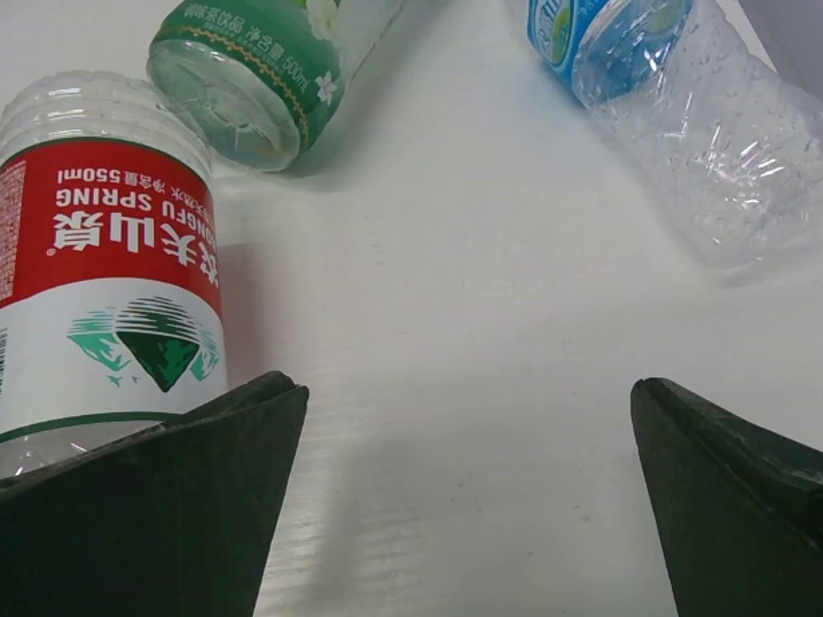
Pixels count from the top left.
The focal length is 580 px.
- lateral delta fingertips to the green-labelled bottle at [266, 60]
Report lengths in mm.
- Left 71 mm
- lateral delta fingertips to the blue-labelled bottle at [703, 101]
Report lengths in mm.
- Right 94 mm
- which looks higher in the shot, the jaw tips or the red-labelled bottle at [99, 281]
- The red-labelled bottle at [99, 281]
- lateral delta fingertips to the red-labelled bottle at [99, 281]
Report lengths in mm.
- Left 96 mm
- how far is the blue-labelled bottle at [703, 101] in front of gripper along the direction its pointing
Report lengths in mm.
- 134 mm
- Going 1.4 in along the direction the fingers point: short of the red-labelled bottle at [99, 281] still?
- No
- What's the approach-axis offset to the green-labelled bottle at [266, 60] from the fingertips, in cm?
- 11.6 cm
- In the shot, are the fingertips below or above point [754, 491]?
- Above
